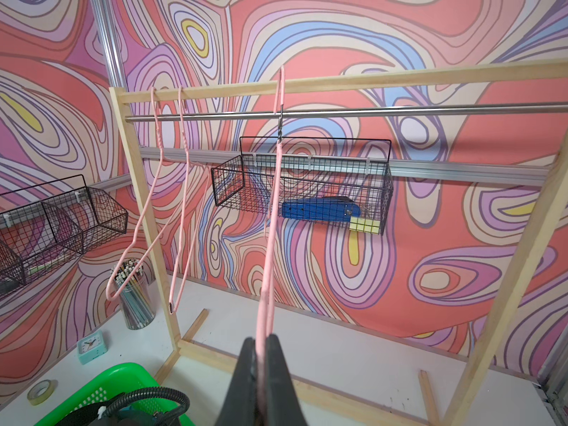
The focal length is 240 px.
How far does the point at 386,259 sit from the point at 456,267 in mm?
151

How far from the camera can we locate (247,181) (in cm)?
70.7

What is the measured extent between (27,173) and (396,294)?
0.994 m

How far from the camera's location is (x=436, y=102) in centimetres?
51.6

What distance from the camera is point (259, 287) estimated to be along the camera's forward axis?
839mm

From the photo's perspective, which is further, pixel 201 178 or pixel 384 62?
pixel 201 178

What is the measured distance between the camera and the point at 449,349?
0.688 metres

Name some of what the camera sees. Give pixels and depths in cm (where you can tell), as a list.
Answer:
- pink hanger [262,313]
- wooden rack [377,78]: 27.9 cm

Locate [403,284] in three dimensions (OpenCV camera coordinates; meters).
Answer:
(0.318, 0.180, 0.671)

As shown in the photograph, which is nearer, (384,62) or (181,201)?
(384,62)

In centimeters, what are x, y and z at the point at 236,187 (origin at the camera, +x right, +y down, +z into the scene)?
(-15.0, -7.3, 72.6)

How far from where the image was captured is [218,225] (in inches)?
31.93

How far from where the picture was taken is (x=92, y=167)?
2.207 ft

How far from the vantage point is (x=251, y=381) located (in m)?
0.067

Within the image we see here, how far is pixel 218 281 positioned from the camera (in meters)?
0.889

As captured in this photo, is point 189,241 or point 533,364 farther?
point 189,241

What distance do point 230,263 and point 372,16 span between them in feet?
2.444

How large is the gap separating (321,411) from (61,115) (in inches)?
36.36
